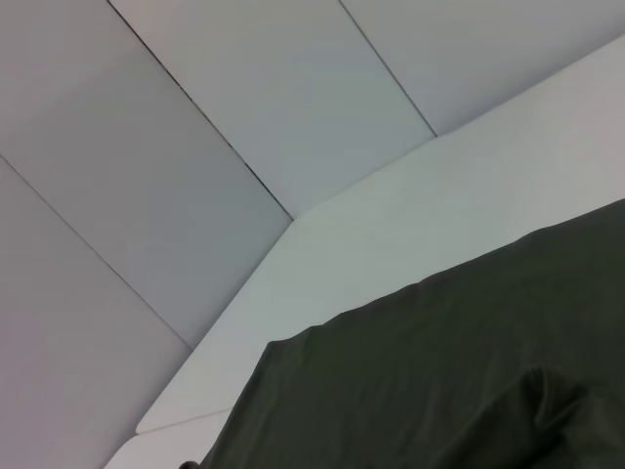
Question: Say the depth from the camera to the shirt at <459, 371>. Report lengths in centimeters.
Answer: Approximately 46.4 centimeters.

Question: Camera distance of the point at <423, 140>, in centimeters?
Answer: Approximately 110.0 centimeters.

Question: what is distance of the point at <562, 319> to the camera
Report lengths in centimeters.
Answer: Approximately 43.0 centimeters.

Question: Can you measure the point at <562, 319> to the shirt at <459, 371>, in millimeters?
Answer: Approximately 87 millimeters.

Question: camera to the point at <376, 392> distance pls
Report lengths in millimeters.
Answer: Approximately 524 millimeters.

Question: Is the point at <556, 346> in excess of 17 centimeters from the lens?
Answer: Yes.

